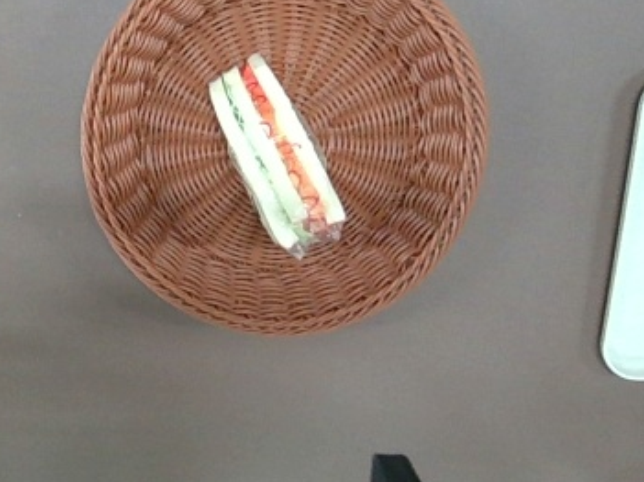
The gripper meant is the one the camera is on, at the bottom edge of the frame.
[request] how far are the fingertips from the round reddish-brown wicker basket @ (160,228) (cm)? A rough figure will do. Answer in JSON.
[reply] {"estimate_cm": 41}
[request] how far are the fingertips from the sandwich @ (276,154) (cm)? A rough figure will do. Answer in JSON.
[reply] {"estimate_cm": 34}
